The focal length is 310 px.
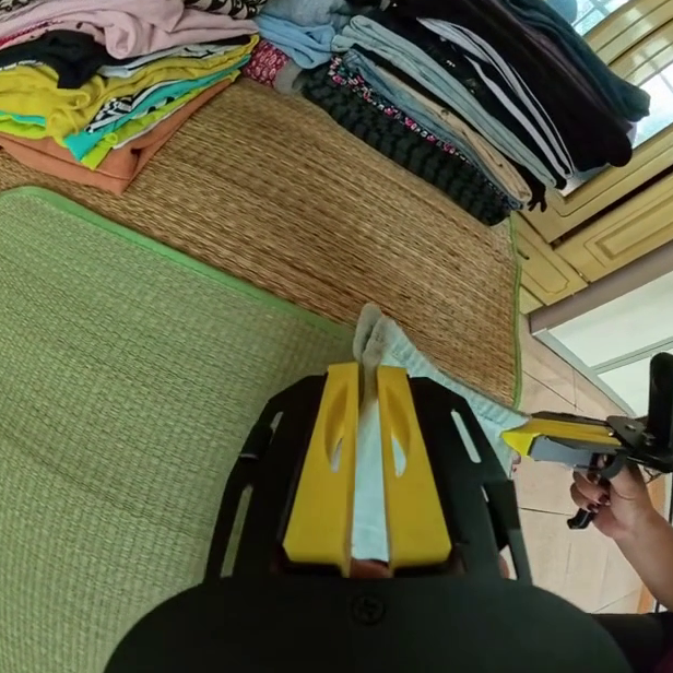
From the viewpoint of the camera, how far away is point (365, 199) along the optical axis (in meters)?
0.596

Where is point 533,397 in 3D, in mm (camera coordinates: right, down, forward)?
(1406, 402, 1881)

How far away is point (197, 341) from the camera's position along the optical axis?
0.384m

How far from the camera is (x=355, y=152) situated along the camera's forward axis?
2.111 ft

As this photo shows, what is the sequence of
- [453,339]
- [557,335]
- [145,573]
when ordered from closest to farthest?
1. [145,573]
2. [453,339]
3. [557,335]

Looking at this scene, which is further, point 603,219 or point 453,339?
point 603,219

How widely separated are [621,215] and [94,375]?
1.975m

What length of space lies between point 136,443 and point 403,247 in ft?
1.797

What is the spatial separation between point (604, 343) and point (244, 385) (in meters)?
2.656

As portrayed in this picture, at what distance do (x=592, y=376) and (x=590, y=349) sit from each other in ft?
1.804

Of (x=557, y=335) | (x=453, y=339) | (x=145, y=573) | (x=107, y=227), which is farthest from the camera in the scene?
(x=557, y=335)

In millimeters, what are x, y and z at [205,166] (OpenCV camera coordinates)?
(-235, -306, 487)

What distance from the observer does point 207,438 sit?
0.346m

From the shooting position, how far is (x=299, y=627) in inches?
1.53

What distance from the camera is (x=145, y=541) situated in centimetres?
27.2

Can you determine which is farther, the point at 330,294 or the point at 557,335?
the point at 557,335

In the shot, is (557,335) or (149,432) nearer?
(149,432)

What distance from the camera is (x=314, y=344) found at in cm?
43.9

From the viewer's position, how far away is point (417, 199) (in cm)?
66.0

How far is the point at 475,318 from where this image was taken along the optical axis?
58.9 cm

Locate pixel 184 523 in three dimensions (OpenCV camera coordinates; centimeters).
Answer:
(-18.7, 21.2, 29.7)

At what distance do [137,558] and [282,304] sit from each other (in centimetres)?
38.7

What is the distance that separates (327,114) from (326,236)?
0.393m
